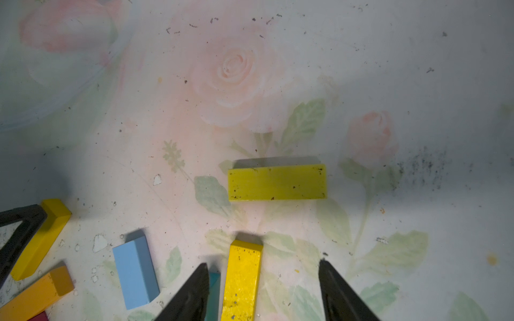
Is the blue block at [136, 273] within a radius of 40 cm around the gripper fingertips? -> yes
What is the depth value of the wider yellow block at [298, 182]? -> 16.1 cm
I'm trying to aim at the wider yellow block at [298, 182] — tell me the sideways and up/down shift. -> right 3.5 cm / up 0.3 cm
